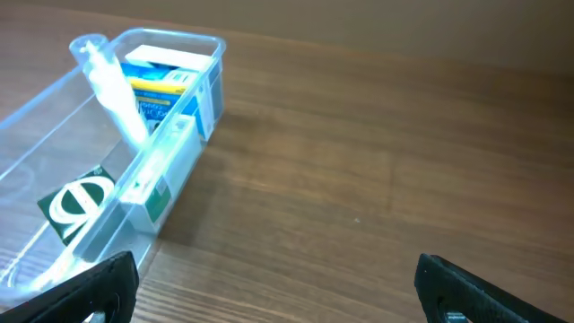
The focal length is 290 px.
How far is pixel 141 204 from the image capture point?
9.58 inches

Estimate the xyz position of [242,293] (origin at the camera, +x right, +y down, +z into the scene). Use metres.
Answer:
(-0.036, 0.115, 0.249)

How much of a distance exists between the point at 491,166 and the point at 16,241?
0.53m

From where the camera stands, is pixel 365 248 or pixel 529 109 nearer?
pixel 365 248

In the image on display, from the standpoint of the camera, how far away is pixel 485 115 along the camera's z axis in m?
0.44

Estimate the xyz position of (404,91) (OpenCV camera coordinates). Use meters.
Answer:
(0.197, -0.114, 0.477)

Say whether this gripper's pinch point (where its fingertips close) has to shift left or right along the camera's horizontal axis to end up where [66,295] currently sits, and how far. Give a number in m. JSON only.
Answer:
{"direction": "left", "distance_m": 0.048}

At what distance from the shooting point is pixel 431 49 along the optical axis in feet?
1.79

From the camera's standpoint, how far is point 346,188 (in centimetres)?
33.2

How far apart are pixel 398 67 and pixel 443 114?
13.9 centimetres

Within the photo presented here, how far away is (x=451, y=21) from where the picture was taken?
50.6 cm

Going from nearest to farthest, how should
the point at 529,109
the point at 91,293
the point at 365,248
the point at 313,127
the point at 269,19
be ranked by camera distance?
the point at 91,293, the point at 365,248, the point at 313,127, the point at 529,109, the point at 269,19

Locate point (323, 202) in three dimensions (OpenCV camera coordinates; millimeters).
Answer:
(42, 46, 318)

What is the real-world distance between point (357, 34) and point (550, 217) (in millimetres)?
418

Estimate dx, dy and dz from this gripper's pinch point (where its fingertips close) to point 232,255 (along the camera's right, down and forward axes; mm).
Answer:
(-48, 54, 177)

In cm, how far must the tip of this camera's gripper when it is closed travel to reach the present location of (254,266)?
18.4

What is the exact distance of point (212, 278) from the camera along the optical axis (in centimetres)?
25.7

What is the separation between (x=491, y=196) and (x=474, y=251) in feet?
0.29

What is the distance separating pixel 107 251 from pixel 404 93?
45.4 centimetres

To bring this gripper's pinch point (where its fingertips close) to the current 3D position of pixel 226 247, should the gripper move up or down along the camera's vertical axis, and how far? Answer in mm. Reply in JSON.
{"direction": "down", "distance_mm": 48}

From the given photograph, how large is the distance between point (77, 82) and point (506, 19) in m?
0.64

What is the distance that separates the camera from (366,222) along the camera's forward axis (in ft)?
0.99

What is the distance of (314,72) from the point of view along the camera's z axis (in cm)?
50.5

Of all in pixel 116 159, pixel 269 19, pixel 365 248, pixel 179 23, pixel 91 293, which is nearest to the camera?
pixel 91 293

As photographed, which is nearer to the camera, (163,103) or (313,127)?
(163,103)

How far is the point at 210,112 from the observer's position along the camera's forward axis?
362 mm

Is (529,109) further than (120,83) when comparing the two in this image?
Yes
